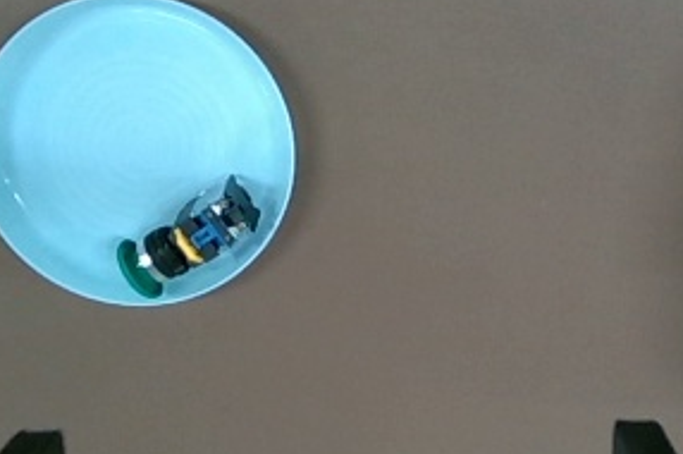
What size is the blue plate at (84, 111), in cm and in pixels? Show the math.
Actual span ≈ 18.7 cm
Opposite edges: (16, 33), (249, 266)
Apparent span = sqrt((249 - 16)^2 + (266 - 33)^2) = 330 px
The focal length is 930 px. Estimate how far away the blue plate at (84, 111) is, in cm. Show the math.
Distance from the camera = focal length * actual span / apparent span = 930 * 18.7 / 330 = 52.7 cm
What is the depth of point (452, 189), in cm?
55.0
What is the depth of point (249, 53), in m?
0.524
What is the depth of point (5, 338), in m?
0.568
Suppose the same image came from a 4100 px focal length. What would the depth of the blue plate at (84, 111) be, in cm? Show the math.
Distance from the camera = focal length * actual span / apparent span = 4100 * 18.7 / 330 = 232.3 cm
